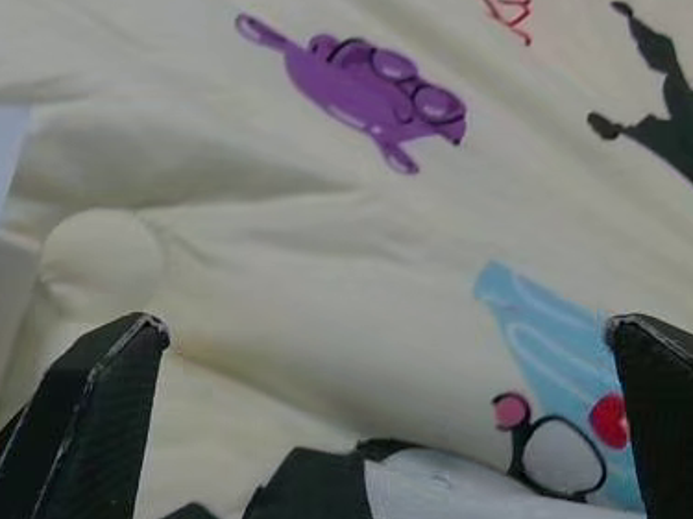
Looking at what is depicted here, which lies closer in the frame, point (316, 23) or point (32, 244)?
point (32, 244)

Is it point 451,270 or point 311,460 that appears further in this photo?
point 451,270

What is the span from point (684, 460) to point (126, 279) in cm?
18.7

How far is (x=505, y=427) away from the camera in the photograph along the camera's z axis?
9.29 inches

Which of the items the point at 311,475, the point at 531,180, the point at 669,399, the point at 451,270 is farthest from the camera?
the point at 531,180

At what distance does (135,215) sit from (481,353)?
12.6 centimetres

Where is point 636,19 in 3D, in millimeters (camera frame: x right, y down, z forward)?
(279, -231, 723)

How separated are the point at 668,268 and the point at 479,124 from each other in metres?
0.129

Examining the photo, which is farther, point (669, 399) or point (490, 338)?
point (490, 338)

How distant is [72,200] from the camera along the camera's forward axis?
0.792ft

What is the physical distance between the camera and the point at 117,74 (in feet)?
0.962

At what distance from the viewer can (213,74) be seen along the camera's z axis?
334 millimetres

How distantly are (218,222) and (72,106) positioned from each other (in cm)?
6.7

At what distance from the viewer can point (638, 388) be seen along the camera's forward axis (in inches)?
4.00

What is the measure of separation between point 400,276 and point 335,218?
0.036m

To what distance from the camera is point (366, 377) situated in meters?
0.235

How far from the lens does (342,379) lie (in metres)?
0.234

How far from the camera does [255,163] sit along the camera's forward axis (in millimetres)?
294

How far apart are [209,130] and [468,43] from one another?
258 mm

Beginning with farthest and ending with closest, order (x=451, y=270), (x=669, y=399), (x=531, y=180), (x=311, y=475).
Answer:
(x=531, y=180) > (x=451, y=270) > (x=311, y=475) > (x=669, y=399)

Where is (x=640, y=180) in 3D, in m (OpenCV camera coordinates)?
(0.184, -0.050, 0.474)

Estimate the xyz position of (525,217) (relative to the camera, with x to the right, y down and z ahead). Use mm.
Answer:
(88, -21, 369)

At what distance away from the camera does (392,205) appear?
318mm
